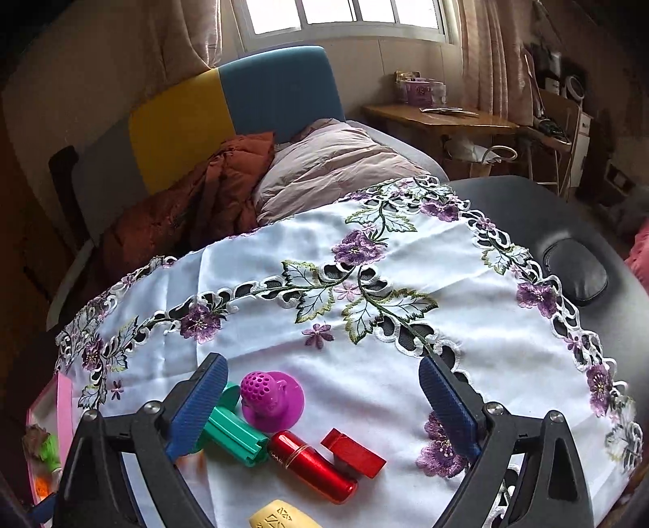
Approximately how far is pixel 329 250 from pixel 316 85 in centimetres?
71.5

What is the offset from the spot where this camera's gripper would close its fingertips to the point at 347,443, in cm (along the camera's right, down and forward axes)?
(1.5, 6.7, 1.0)

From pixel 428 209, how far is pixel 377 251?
0.122m

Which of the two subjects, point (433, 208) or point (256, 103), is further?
point (256, 103)

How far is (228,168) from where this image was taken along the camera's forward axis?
0.519 meters

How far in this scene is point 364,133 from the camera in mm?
558

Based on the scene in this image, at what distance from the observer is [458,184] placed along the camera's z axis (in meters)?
0.377

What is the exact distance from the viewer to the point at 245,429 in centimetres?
15.3

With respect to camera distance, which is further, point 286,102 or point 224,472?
point 286,102

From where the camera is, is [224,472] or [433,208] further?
[433,208]

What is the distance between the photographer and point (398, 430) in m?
0.161

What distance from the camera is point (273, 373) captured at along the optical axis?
0.215 m

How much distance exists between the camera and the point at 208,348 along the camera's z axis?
0.784 ft

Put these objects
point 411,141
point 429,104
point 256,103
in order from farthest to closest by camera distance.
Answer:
point 429,104 > point 411,141 > point 256,103

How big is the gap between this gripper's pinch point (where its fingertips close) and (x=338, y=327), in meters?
0.107

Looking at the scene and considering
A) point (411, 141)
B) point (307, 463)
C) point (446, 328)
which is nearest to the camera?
point (307, 463)

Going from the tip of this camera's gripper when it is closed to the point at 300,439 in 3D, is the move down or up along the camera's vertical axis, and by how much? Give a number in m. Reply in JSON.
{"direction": "down", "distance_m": 0.079}

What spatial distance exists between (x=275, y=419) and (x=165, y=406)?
13.6 centimetres

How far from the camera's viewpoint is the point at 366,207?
1.174ft

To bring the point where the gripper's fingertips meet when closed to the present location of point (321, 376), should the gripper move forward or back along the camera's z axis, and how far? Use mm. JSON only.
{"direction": "forward", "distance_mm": 77}

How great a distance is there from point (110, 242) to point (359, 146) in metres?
0.767

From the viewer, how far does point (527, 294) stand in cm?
21.0

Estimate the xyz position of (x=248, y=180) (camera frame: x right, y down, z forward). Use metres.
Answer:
(-0.175, -0.242, 0.530)

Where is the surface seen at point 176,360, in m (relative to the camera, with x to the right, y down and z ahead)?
(-0.163, 0.085, 0.234)

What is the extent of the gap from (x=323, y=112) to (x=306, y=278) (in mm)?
715

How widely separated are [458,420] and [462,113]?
1.083m

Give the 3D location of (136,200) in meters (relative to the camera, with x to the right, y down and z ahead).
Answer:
(-0.685, -0.306, 0.687)
